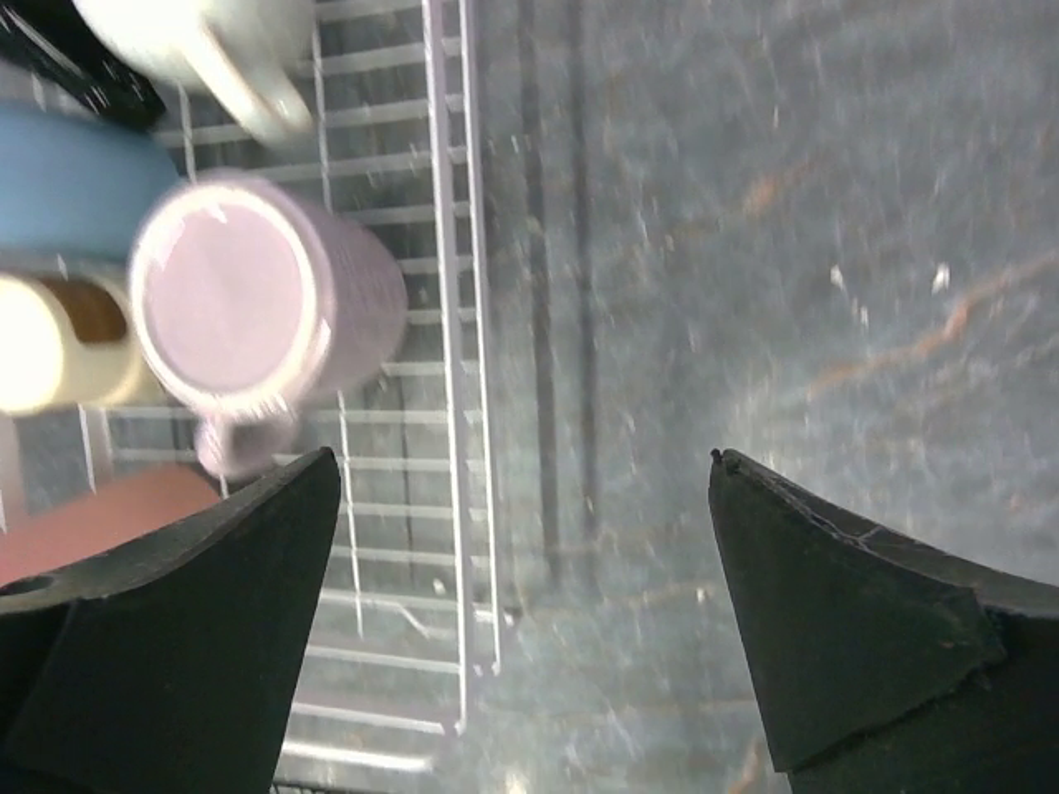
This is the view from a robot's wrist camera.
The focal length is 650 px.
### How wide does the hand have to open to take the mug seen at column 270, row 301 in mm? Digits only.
104

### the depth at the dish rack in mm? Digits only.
411

